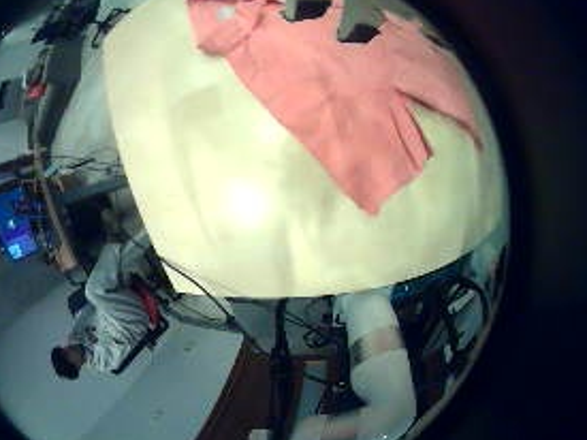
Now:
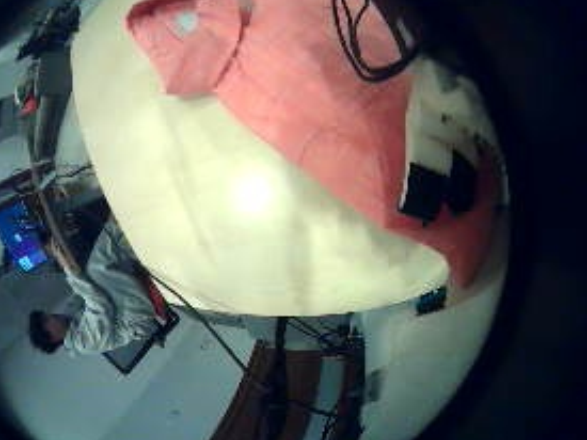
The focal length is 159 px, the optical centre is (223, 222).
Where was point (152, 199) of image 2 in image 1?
[185, 199]
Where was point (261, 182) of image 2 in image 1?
[275, 195]
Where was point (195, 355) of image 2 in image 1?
[180, 356]
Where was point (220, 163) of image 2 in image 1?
[249, 179]
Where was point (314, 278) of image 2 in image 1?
[306, 264]
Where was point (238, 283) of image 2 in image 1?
[248, 269]
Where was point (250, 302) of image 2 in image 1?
[256, 285]
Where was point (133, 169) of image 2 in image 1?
[170, 173]
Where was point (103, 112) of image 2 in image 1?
[143, 118]
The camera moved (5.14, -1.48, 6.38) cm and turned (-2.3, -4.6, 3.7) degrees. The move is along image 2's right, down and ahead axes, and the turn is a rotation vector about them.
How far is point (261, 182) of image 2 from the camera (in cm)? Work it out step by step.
In image 1: (275, 195)
Lens distortion: small
Without the rotation = (275, 195) rotated by (2.3, 4.6, -3.7) degrees = (288, 184)
Disparity in x = 288 - 261 = 27 px
Pixels from centre = 288 - 223 = 65 px
Depth = (focal length · move right - pixels from centre · move ahead) / disparity = (159 · 5.14 - 65 · 6.38) / 27 = (817.26 - 414.7) / 27 = 402.56 / 27 = 14.9 cm
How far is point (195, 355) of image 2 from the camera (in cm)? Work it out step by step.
In image 1: (180, 356)
Lens distortion: too large to triangulate
Depth by eye ≈ 143.3 cm
